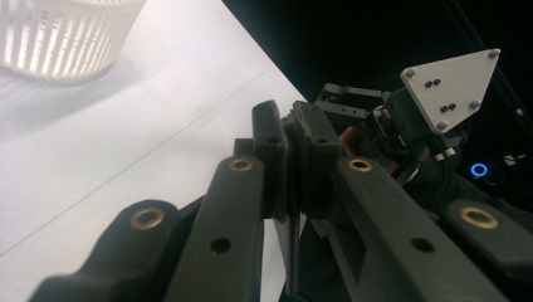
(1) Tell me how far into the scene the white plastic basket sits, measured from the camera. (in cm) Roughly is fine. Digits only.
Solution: 20
